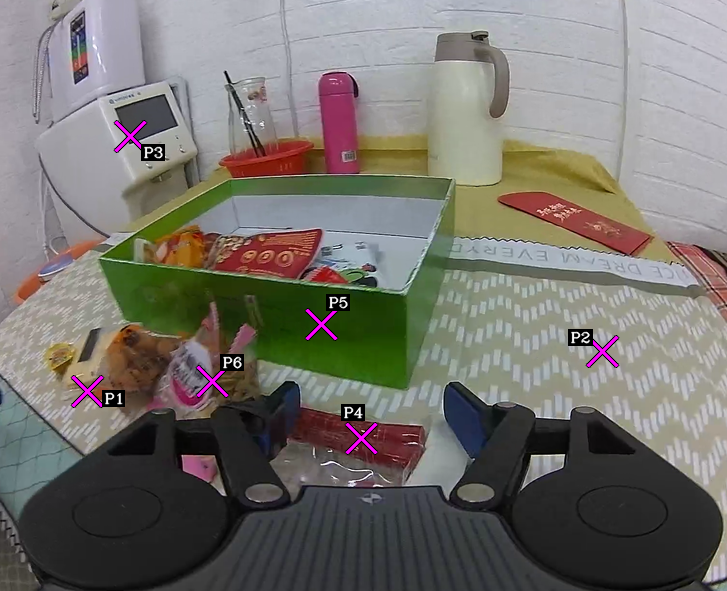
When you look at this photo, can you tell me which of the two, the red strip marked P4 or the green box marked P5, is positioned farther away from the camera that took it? The farther one is the green box.
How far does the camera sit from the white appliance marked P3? 59.4 cm from the camera.
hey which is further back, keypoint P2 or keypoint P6 Keypoint P2 sits farther back.
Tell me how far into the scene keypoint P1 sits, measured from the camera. Somewhere near 21.4 cm.
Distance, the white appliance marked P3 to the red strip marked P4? I get 78.6 cm.
